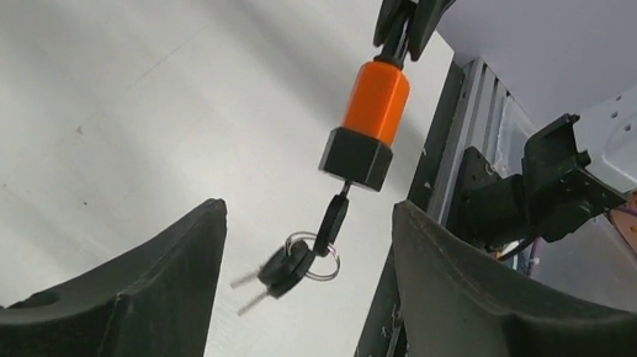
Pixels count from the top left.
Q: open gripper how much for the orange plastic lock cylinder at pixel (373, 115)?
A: It measures about 0.019 metres.
